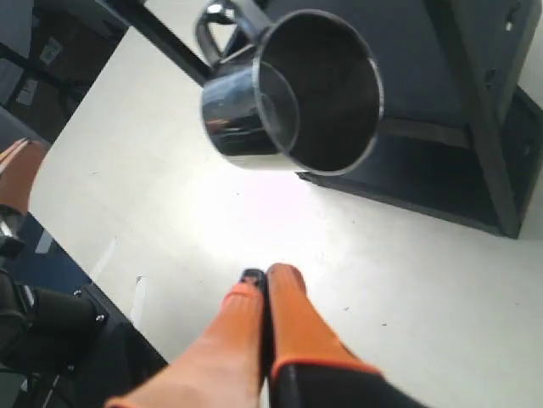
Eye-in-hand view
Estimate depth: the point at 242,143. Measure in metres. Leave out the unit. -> 0.215
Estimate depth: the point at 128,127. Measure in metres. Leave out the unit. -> 0.792
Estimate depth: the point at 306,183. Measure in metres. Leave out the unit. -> 0.515
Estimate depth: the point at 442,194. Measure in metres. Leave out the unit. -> 0.401
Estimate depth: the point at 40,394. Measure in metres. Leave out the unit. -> 0.568
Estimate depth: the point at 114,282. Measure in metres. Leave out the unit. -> 0.619
